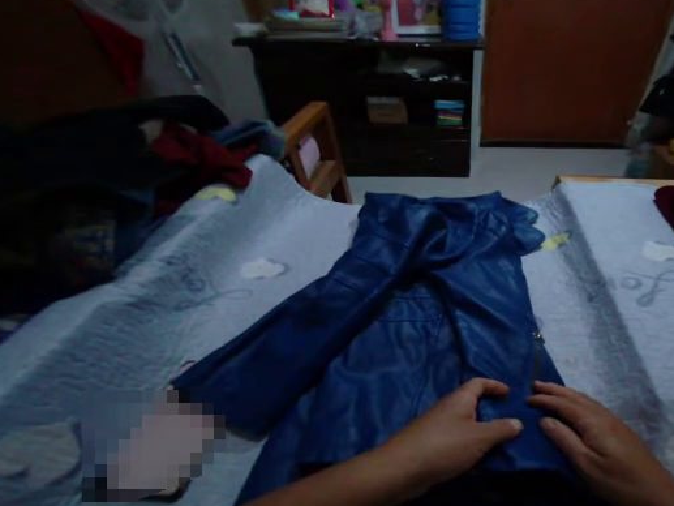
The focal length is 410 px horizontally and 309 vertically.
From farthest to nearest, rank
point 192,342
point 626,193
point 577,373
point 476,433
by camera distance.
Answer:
point 626,193
point 192,342
point 577,373
point 476,433

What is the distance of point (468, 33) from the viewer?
1527mm

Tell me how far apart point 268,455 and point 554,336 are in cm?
34.6

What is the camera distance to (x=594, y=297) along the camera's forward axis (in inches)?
17.67

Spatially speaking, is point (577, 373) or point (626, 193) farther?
point (626, 193)

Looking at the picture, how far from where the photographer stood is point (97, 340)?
451 mm

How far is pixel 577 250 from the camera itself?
54.0cm

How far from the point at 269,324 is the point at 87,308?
0.157 metres

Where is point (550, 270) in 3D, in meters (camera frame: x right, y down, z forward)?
(0.316, 0.032, 0.552)

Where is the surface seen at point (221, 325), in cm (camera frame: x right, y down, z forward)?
(-13.8, 12.5, 57.3)

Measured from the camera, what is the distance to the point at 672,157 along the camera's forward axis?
92.9 cm

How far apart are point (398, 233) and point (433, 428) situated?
0.306 meters

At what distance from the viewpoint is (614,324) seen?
1.286 feet

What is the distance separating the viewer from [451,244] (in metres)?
0.585

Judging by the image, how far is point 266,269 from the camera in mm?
675

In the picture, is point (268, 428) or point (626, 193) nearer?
point (268, 428)

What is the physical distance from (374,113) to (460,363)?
5.839 feet

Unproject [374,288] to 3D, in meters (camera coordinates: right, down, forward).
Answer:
(0.043, 0.052, 0.460)

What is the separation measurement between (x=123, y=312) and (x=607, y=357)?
51.0cm

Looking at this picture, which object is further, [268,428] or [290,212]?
[290,212]

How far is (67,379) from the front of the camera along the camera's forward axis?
415 millimetres

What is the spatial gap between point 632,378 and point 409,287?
0.303 meters

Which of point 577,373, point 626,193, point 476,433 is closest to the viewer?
point 476,433
